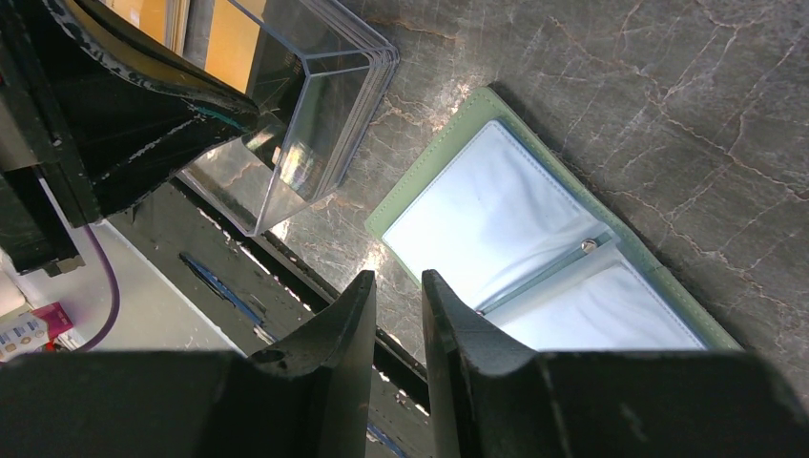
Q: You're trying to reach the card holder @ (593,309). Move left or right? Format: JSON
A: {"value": "right"}
